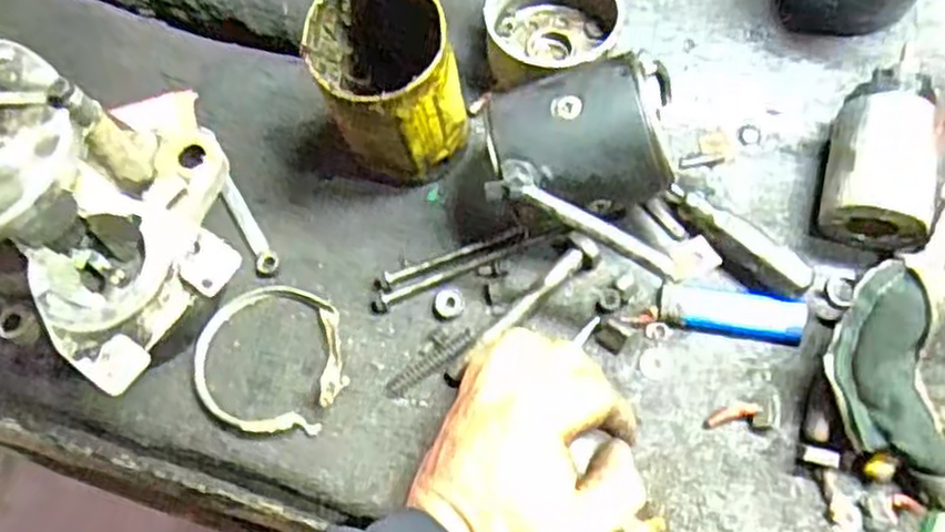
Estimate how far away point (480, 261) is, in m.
0.48
